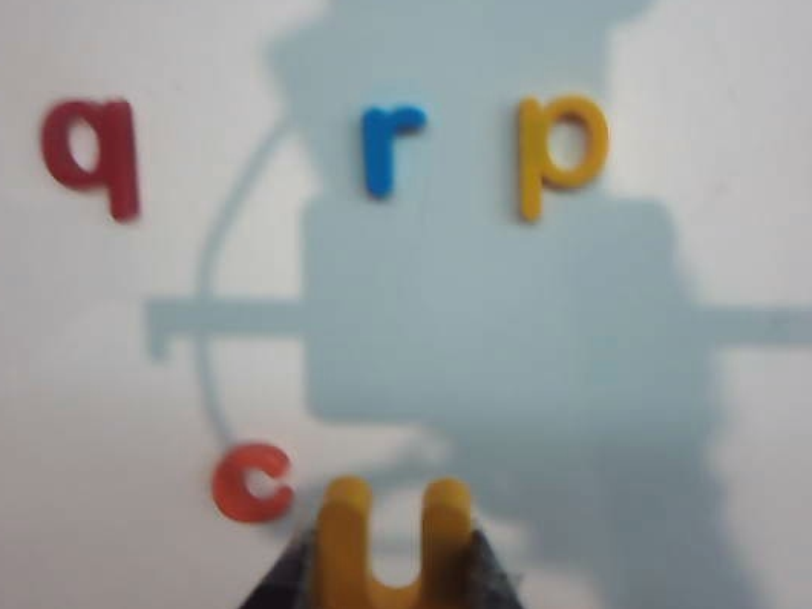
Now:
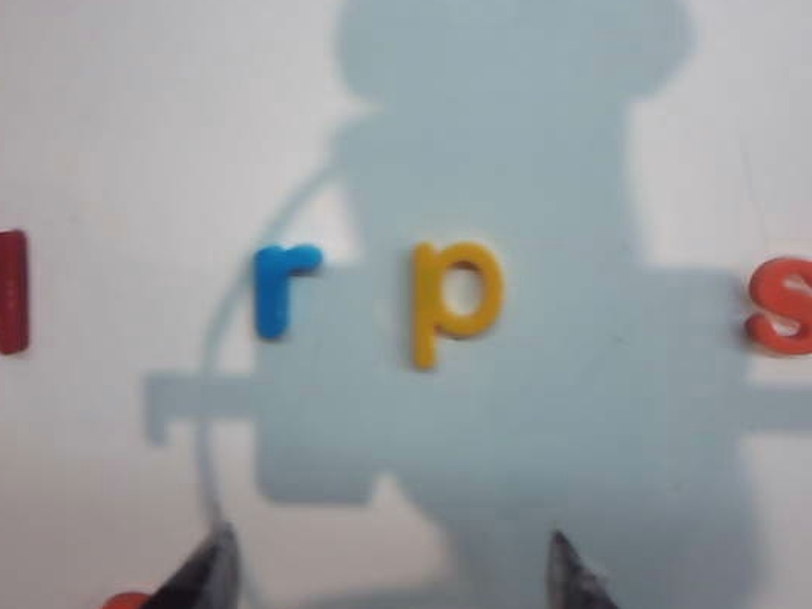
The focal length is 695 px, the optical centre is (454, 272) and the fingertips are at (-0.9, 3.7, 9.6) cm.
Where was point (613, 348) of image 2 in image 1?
[717, 195]
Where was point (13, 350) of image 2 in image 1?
[124, 220]
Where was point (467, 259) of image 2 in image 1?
[573, 112]
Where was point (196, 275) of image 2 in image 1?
[304, 140]
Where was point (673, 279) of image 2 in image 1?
[776, 123]
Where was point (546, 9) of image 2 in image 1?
out of view
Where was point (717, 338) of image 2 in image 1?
out of view
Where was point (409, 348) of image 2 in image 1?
[515, 202]
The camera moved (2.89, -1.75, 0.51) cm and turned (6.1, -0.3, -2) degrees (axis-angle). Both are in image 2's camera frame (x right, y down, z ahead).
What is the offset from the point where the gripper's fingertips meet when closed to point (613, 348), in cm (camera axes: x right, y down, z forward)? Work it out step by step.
In image 1: (717, 195)
Lens distortion: small
Corrected for the turn = (717, 195) rotated by (-6.1, 0.3, 2) degrees = (721, 278)
Disparity in x = 721 - 613 = 108 px
Pixels from centre = 721 - 454 = 267 px
Depth = (focal length * move right - pixels from centre * move ahead) / disparity = (695 * 2.89 - 267 * 0.51) / 108 = (2008.55 - 136.17) / 108 = 1872.38 / 108 = 17.3 cm
Right of the camera = (x - centre x) * depth / focal length = (613 - 454) * 17.3 / 695 = 4.0 cm
Down from the camera = (y - centre y) * depth / focal length = (348 - 272) * 17.3 / 695 = 1.9 cm
Offset = (right, down, depth) - fingertips = (4.0, 1.9, 17.3) - (-0.9, 3.7, 9.6) = (4.9, -1.8, 7.7) cm
Would closing now pinch that exact spot? no
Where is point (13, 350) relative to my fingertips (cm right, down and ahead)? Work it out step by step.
In image 1: (124, 220)
Lens distortion: small
Corrected for the turn = (124, 220) rotated by (-6.1, 0.3, 2) degrees = (130, 283)
Disparity in x = 130 - 13 = 117 px
Pixels from centre = 130 - 454 = -324 px
Depth = (focal length * move right - pixels from centre * move ahead) / disparity = (695 * 2.89 - (-324) * 0.51) / 117 = (2008.55 - (-165.24)) / 117 = 2173.79 / 117 = 18.6 cm
Right of the camera = (x - centre x) * depth / focal length = (13 - 454) * 18.6 / 695 = -11.8 cm
Down from the camera = (y - centre y) * depth / focal length = (350 - 272) * 18.6 / 695 = 2.1 cm
Offset = (right, down, depth) - fingertips = (-11.8, 2.1, 18.6) - (-0.9, 3.7, 9.6) = (-10.9, -1.6, 9.0) cm
Would closing now pinch that exact spot? no
